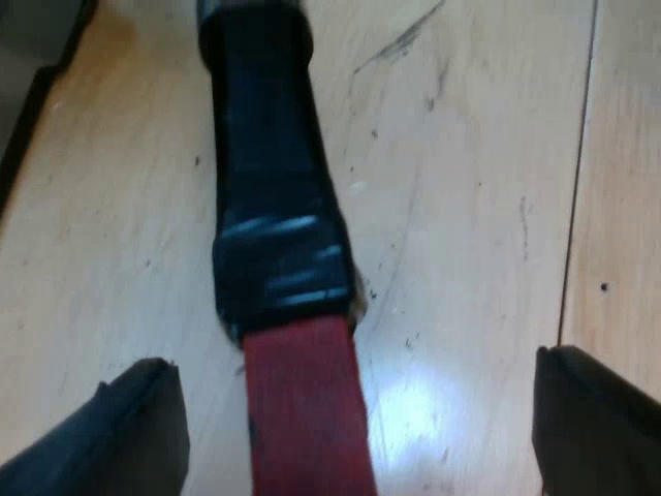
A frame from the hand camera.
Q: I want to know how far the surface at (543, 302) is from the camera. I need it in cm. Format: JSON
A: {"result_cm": 27}
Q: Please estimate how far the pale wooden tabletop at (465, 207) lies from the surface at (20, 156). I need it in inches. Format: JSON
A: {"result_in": 8}
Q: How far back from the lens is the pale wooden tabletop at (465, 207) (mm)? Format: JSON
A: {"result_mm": 281}
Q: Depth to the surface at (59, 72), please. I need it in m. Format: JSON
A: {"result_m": 0.31}
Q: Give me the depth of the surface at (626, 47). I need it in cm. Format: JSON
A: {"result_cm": 30}
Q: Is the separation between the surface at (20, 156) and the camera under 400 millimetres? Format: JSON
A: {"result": true}
